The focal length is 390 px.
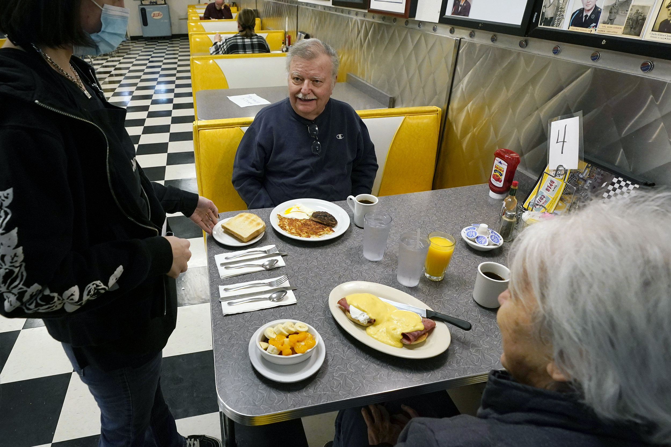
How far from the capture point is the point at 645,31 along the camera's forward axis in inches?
49.4

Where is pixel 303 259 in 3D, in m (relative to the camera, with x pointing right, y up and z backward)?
(-0.10, -0.12, -1.26)

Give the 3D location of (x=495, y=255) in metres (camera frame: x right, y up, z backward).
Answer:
(0.55, -0.11, -1.32)

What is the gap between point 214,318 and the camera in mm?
1009

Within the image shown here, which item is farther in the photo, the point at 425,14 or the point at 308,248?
the point at 425,14

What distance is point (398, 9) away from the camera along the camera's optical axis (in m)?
2.48

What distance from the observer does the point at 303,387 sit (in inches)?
32.8

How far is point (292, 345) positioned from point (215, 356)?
181mm

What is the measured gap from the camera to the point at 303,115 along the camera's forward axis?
1.95 meters

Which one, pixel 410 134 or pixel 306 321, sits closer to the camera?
pixel 306 321

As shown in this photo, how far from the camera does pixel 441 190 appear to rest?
1745mm

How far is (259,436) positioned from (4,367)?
1.25m

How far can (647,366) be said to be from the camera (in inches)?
20.1

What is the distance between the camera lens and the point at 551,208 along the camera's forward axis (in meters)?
1.49

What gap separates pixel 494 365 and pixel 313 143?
136cm

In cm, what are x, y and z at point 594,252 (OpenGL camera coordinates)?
(36, -4, -54)

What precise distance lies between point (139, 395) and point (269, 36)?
15.8 ft

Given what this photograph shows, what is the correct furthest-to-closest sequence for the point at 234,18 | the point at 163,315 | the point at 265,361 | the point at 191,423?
the point at 234,18 → the point at 191,423 → the point at 163,315 → the point at 265,361

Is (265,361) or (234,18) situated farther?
(234,18)

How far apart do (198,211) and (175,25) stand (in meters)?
12.4

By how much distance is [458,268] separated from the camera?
1250 millimetres

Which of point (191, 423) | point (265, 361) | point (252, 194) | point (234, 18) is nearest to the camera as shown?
point (265, 361)

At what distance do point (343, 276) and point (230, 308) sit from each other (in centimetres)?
35
